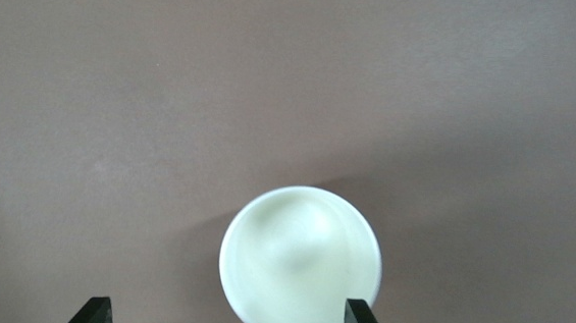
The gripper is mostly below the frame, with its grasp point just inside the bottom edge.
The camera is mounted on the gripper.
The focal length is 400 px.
The arm's lateral step to align the jaws with the cup near (299,264) is 4.1 centimetres to the right.
The forward offset of the cup near (299,264) from the gripper's fingertips along the gripper's axis is 9.7 centimetres.
